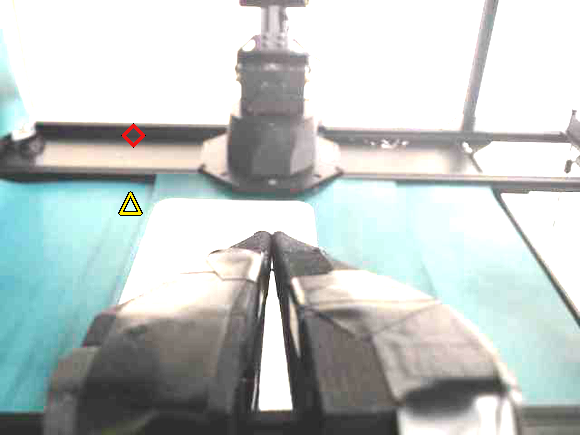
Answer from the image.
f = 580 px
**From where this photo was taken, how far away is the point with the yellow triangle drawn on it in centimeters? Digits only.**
66.6

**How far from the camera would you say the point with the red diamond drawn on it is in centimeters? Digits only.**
77.9

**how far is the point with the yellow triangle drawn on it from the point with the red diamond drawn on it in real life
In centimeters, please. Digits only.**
14.8

